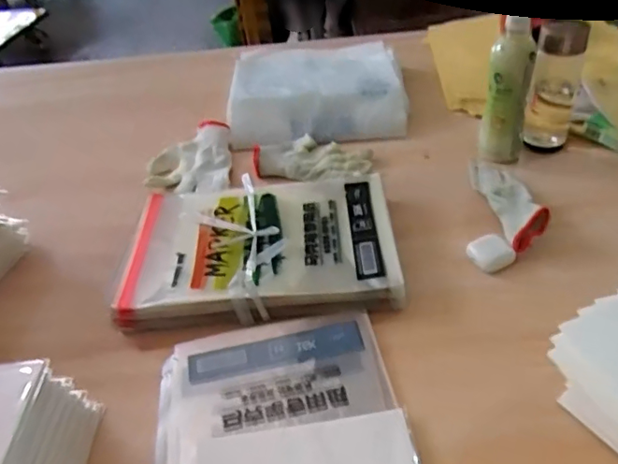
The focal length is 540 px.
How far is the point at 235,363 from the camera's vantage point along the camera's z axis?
0.573 meters

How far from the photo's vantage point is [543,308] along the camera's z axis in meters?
0.601

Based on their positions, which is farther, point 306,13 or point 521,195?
point 306,13

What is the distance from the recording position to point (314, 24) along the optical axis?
7.842ft

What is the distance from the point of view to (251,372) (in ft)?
1.848

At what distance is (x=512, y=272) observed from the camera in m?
0.643

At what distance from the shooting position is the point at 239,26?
104.93 inches

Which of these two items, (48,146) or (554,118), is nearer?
(554,118)

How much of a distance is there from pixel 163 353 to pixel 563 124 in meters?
0.671

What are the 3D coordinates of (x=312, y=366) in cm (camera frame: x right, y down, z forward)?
(0.4, 14.0, 56.3)

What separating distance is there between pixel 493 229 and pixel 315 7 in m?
1.908

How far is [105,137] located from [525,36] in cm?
85.7

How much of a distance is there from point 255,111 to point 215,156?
0.106 metres

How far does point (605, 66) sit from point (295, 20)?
1.608 m

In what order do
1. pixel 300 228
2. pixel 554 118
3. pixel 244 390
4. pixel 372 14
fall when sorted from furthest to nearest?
1. pixel 372 14
2. pixel 554 118
3. pixel 300 228
4. pixel 244 390

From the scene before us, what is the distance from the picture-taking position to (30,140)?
1.135 m

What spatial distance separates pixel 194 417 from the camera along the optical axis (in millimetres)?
535

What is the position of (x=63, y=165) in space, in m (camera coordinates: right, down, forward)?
(-0.515, -0.140, 1.149)

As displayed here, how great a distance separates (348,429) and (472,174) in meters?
0.436

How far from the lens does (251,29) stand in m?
2.645

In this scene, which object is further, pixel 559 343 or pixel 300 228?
pixel 300 228

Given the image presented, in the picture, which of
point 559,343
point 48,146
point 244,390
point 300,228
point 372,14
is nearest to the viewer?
point 559,343

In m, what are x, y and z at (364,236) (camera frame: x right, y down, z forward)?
(0.069, 0.005, 0.667)
